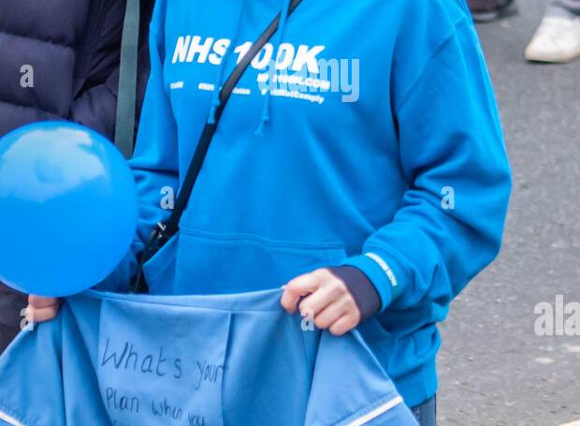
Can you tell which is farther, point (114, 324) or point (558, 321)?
point (558, 321)

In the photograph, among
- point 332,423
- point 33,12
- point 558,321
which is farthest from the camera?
point 558,321

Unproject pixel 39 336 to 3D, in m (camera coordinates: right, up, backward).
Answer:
(-0.39, -0.19, -3.13)

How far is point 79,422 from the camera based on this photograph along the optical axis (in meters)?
3.10

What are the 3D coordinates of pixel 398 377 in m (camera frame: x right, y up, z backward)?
(0.17, -0.25, -3.10)

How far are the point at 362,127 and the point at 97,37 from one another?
0.73 m

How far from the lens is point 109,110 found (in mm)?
3540

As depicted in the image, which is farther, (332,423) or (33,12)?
(33,12)

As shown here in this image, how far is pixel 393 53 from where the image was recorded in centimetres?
303

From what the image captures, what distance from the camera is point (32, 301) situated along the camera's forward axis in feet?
10.2

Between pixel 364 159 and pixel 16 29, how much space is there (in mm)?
814

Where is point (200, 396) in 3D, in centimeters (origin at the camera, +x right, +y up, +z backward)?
(-13, -27, -298)

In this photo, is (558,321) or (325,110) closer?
(325,110)

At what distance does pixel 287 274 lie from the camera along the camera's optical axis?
3.07 m

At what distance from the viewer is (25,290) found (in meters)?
3.09

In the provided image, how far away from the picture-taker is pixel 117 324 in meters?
3.05

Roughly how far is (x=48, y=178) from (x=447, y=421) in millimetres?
2354

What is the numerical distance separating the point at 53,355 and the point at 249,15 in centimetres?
61

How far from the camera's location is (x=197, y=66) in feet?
10.3

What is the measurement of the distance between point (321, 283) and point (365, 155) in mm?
256

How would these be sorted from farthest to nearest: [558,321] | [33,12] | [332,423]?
1. [558,321]
2. [33,12]
3. [332,423]

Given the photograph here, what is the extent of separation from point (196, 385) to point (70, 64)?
79cm

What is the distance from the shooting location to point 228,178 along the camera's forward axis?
3.09m
